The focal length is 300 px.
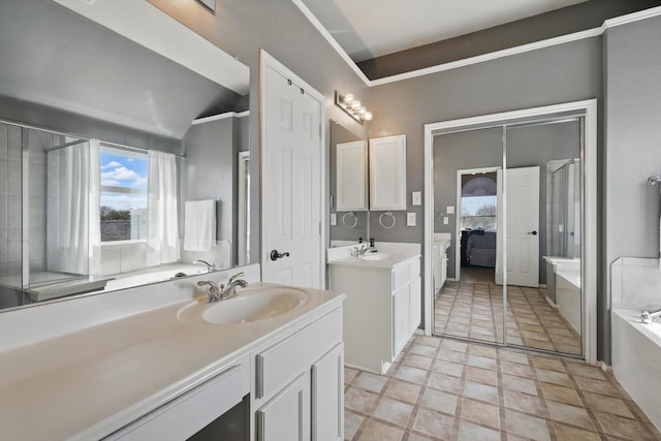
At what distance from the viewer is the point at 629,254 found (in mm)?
2260

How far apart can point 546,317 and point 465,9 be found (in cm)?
289

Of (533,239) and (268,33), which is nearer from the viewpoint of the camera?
(268,33)

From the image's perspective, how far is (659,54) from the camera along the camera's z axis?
2186 millimetres

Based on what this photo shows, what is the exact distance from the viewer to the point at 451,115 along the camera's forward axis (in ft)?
9.60

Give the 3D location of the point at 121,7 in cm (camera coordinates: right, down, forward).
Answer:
(-77, -78, 110)

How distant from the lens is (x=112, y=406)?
56cm

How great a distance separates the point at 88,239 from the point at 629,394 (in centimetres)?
316

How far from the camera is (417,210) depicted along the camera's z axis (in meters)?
3.03

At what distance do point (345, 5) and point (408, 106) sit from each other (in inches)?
43.5

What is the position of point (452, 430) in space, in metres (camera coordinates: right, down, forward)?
(0.68, 1.17, 1.66)

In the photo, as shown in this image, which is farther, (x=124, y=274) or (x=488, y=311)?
(x=488, y=311)

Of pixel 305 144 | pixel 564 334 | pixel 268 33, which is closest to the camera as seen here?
pixel 268 33

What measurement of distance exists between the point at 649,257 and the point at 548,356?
3.53ft

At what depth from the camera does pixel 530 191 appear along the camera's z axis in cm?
280

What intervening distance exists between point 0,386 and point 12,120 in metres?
0.70

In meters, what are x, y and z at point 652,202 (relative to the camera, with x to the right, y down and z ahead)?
(2.39, -0.13, 2.21)

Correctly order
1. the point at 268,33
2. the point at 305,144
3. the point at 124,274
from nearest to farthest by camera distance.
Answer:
1. the point at 124,274
2. the point at 268,33
3. the point at 305,144

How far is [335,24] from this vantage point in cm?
273

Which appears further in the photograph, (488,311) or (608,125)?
(488,311)

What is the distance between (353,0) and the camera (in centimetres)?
243

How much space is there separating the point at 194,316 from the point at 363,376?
5.20 ft

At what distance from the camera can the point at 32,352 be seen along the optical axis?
80cm
